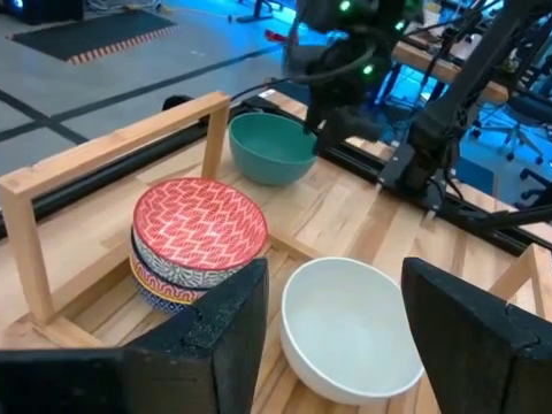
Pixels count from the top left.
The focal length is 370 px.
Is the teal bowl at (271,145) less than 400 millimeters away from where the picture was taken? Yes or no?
no
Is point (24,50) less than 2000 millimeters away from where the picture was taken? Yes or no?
no
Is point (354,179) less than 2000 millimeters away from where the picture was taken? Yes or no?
yes
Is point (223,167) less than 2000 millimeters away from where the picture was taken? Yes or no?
yes
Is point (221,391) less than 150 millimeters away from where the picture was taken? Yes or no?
yes
